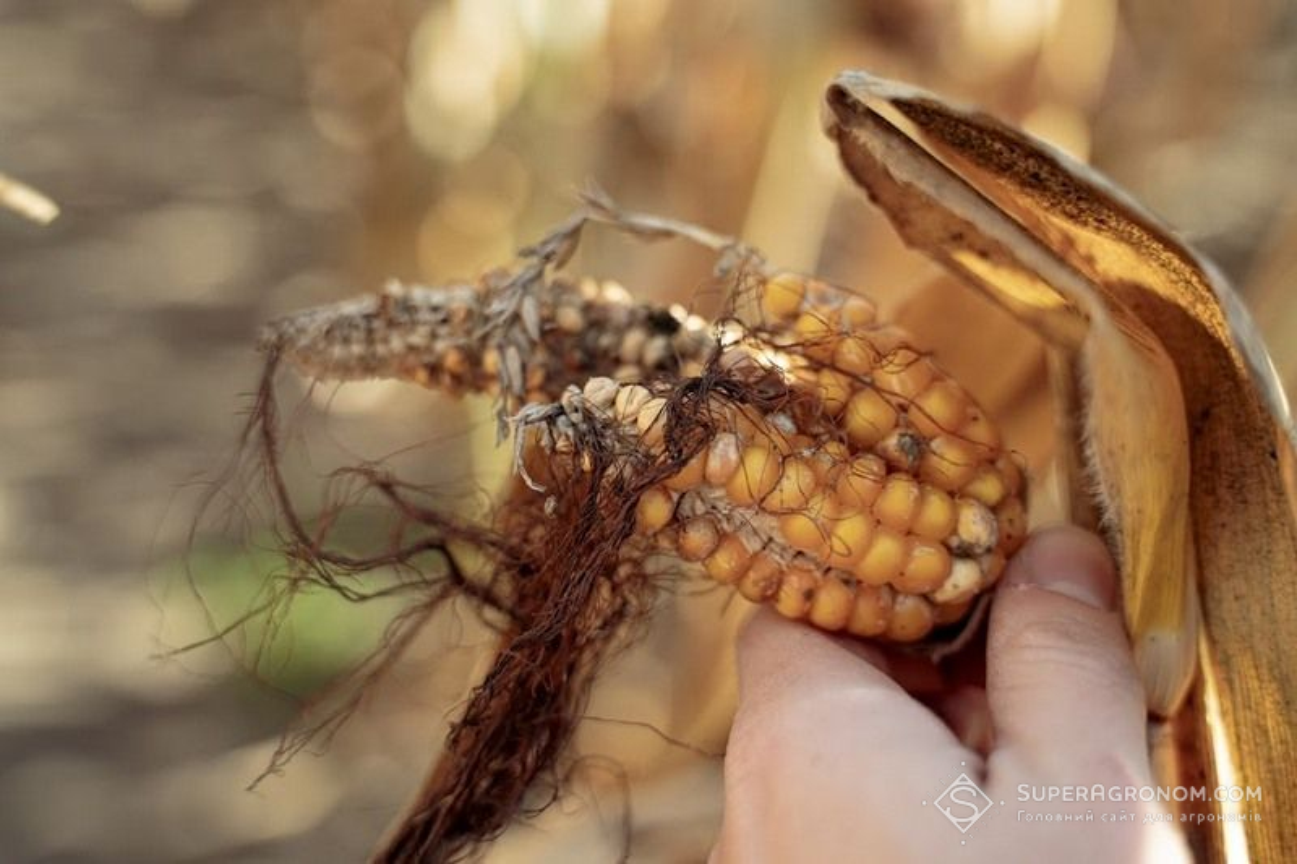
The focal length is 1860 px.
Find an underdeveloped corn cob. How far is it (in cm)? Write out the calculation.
Position in the image: (764, 469)
Edge pixels: (284, 320), (1023, 534)
Span in pixels = √((1023 − 284)² + (534 − 320)²) = 769 px
Real span ≈ 11.0 cm
Depth = focal length × real span / span in pixels = 1860 × 11.0 / 769 = 26.6 cm
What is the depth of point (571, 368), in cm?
28.4
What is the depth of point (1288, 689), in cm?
26.4
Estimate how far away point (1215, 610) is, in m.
0.270
